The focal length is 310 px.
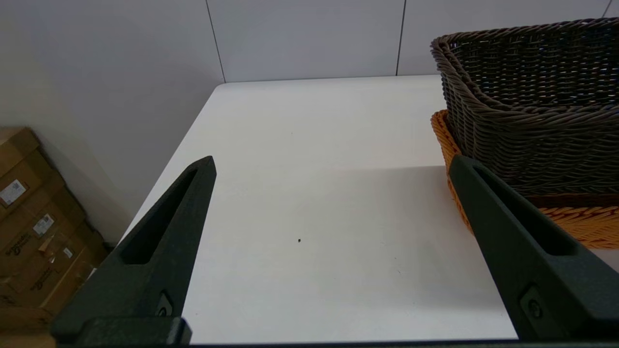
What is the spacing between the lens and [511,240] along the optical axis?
0.275 ft

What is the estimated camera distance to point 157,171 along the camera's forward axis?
0.922 m

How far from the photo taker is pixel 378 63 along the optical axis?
2.364ft

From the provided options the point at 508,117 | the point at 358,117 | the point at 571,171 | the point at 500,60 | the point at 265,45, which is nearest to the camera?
the point at 508,117

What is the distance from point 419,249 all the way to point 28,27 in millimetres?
895

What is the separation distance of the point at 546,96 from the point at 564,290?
0.421 m

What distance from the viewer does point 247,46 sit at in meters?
0.695

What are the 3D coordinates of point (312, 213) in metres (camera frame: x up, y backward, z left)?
(-0.045, -0.400, 0.002)

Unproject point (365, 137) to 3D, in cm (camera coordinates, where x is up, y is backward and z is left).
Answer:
(6.9, -53.4, -8.8)

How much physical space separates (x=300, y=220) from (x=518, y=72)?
32.7 centimetres

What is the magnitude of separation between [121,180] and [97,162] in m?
0.082

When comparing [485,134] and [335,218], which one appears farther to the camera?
[335,218]

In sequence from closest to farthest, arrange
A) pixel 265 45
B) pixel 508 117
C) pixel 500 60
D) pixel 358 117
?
1. pixel 508 117
2. pixel 500 60
3. pixel 358 117
4. pixel 265 45

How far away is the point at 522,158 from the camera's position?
26.3cm

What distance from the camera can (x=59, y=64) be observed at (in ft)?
2.362

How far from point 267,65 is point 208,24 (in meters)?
0.149

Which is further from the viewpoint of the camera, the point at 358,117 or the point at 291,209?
the point at 358,117

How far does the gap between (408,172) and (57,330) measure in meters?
0.444

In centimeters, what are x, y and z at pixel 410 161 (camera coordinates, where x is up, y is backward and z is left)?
(2.6, -48.1, -14.9)

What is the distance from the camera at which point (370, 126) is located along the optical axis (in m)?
0.562

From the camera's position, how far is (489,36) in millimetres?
366

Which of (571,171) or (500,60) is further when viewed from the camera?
(500,60)

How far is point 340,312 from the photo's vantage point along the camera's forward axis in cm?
29.8
